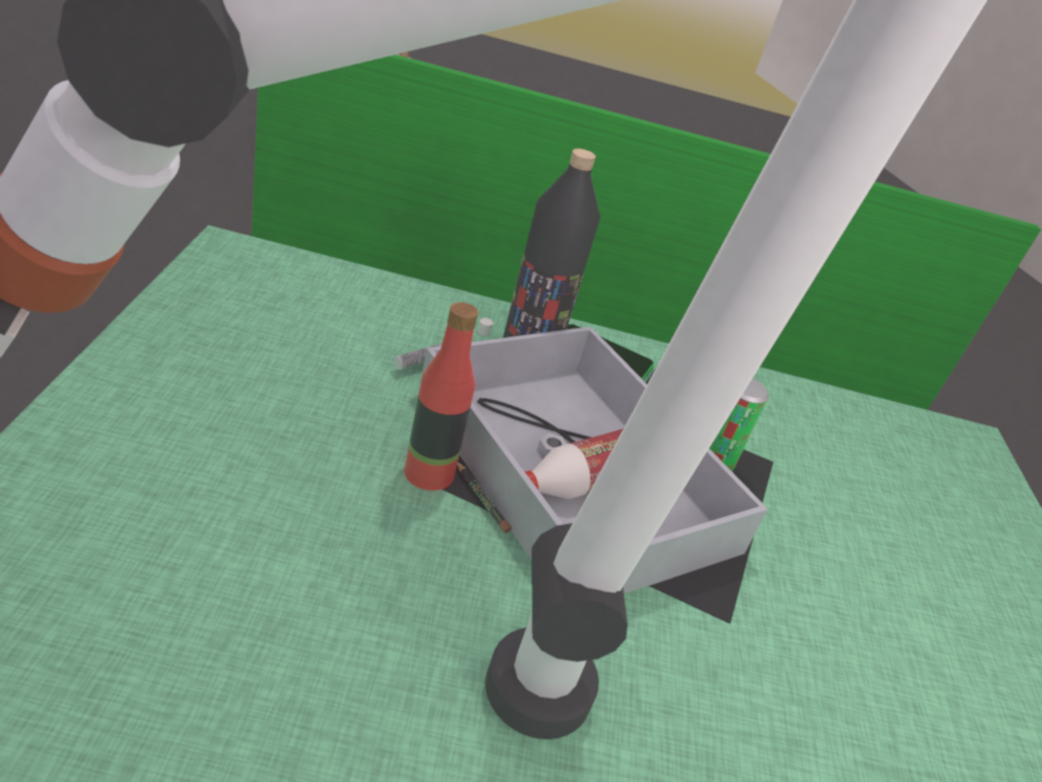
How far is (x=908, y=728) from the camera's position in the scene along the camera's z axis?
0.893m

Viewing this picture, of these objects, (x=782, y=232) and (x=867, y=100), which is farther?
(x=782, y=232)

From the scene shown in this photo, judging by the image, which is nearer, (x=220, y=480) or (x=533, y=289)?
(x=220, y=480)

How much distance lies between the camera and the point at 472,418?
103.1 cm

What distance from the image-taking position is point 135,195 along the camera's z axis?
1.531ft

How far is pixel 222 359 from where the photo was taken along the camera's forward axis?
1.123m

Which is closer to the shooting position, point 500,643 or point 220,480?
point 500,643

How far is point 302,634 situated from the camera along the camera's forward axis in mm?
822

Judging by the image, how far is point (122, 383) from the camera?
104.4 cm

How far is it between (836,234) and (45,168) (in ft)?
1.450

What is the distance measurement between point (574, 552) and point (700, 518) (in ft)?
1.382

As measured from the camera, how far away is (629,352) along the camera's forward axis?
1344 millimetres

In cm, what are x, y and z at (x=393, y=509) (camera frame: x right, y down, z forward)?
(-14.3, 13.3, 97.8)

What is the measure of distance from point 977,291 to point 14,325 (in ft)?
4.974

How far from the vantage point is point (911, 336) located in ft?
5.272

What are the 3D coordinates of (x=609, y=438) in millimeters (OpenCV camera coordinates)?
(106, 57, 1051)

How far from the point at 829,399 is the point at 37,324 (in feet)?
6.130
